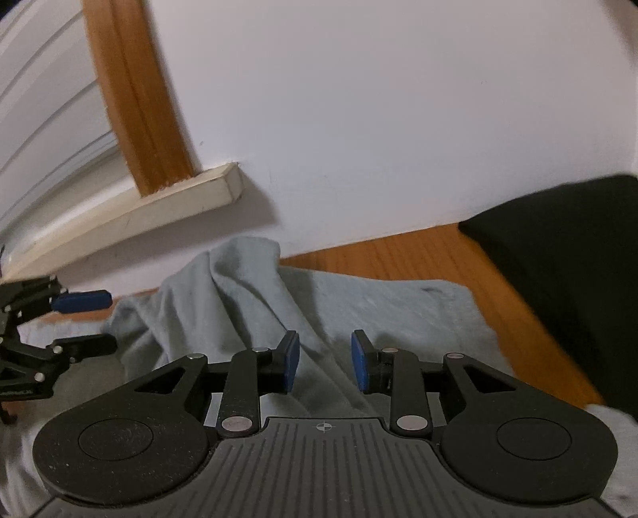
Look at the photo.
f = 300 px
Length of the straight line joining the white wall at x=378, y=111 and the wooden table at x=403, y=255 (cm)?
14.4
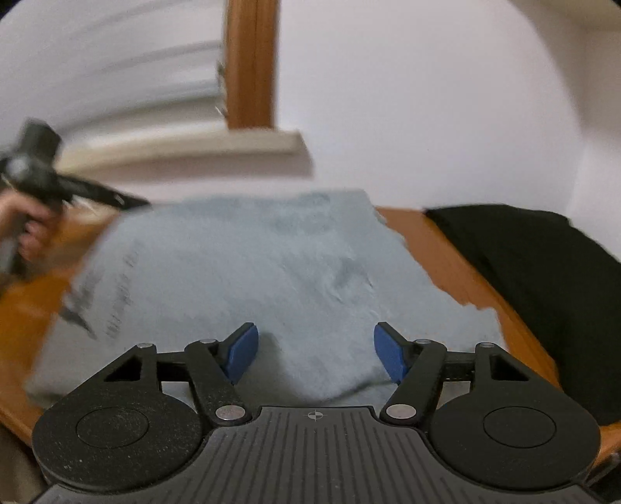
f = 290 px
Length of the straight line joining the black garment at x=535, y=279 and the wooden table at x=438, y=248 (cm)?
12.9
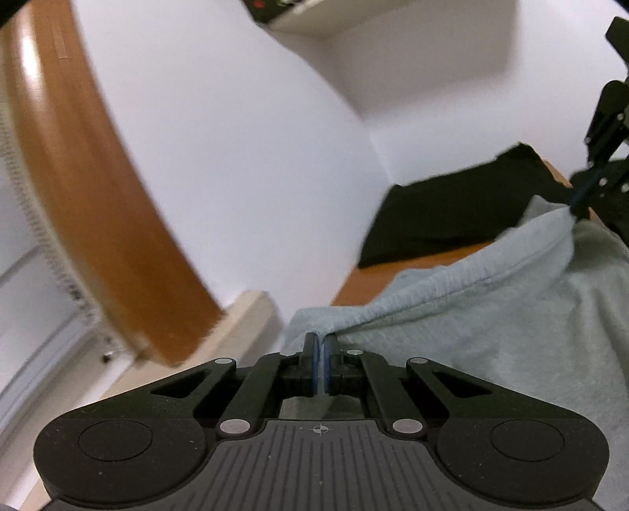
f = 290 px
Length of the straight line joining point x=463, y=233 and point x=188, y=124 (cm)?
37.9
